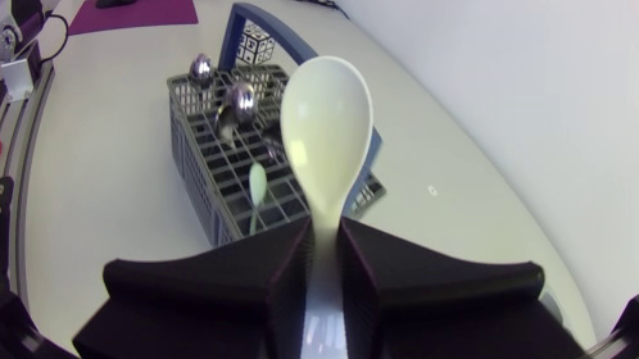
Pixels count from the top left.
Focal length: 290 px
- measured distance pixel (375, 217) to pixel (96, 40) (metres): 0.662
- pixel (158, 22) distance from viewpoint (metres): 0.543
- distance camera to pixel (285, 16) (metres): 0.767
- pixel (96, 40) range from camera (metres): 0.441
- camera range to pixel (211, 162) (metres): 0.233
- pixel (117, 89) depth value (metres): 0.390
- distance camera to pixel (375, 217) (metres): 0.409
